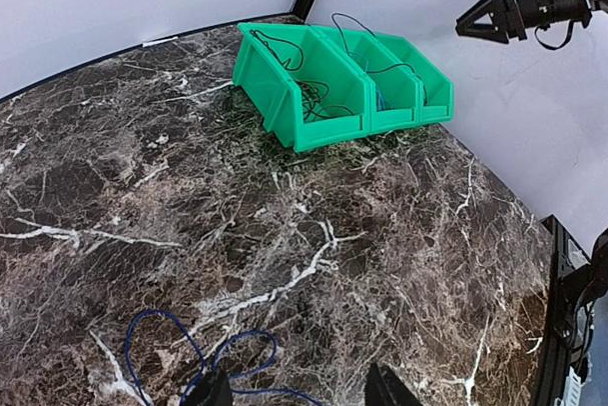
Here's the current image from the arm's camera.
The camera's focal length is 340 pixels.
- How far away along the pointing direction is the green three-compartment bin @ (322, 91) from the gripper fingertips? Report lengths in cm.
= 41.3
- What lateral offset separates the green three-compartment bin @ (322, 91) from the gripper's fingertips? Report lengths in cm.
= 3.8 to the right
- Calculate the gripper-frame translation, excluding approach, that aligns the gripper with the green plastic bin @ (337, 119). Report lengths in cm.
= 5.0 to the right; 1.8 up
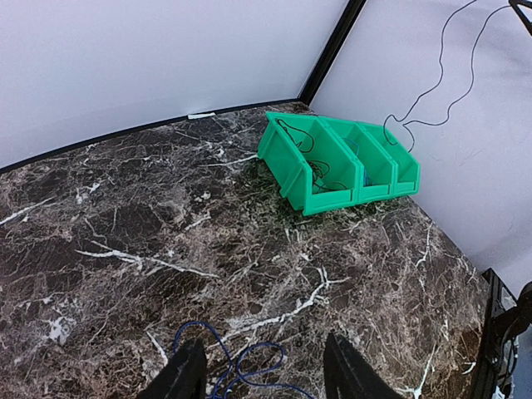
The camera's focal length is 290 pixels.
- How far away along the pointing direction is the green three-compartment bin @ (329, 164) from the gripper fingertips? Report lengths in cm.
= 42.0
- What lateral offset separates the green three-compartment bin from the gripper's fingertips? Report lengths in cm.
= 12.1 to the right
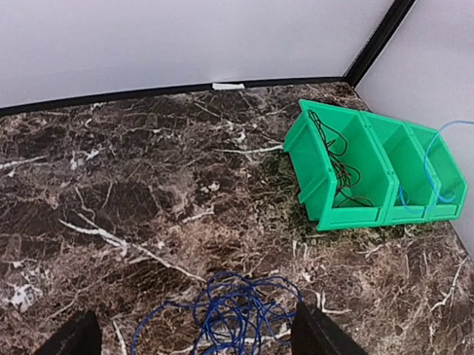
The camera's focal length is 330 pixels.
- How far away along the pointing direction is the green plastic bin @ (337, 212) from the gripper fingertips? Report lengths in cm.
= 26.4
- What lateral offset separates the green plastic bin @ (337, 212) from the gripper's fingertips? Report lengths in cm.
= 18.3 to the right
